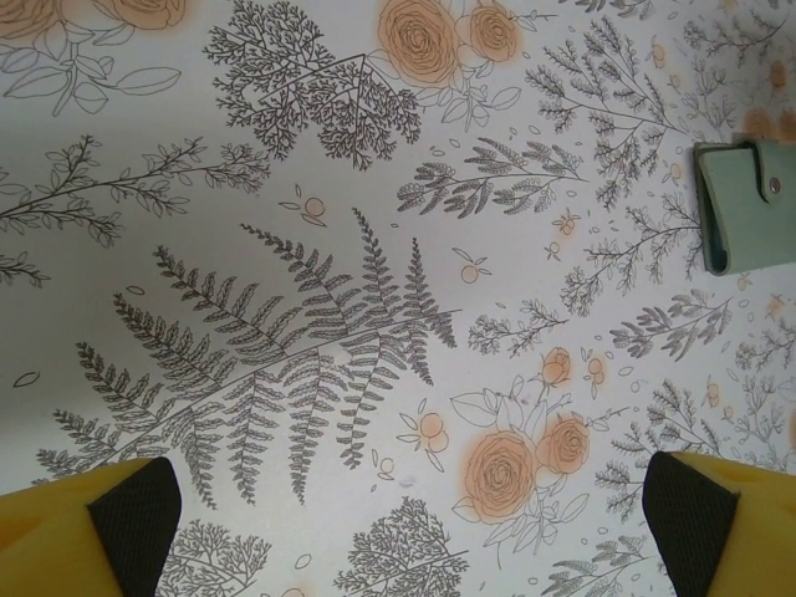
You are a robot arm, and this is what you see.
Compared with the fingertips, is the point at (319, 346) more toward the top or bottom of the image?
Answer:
Top.
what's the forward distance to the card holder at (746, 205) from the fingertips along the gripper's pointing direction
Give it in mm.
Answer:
222
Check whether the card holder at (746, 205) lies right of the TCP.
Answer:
Yes.
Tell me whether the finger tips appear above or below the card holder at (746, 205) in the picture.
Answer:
Below.
